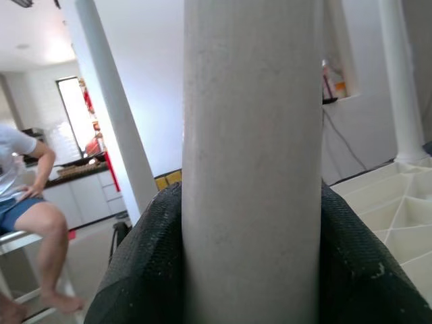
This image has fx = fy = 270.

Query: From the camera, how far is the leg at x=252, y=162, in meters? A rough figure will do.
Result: Around 0.05 m.
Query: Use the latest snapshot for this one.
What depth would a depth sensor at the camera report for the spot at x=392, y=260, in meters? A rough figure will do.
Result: Around 0.06 m.
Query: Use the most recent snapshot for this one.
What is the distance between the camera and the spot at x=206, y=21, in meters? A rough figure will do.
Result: Around 0.06 m.
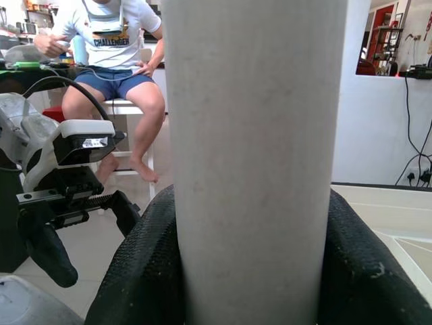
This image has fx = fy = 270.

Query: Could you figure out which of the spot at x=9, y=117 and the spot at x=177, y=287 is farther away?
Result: The spot at x=9, y=117.
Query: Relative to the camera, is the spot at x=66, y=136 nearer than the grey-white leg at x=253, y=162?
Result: Nope.
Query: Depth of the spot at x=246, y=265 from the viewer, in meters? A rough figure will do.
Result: Around 0.06 m.
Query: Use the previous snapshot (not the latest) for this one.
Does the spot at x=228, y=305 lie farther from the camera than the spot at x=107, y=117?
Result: Nope.
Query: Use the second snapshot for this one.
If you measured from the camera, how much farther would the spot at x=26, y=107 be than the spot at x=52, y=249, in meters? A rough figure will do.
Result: Around 0.08 m.
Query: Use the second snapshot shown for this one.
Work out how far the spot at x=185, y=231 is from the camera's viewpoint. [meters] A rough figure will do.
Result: Around 0.06 m.
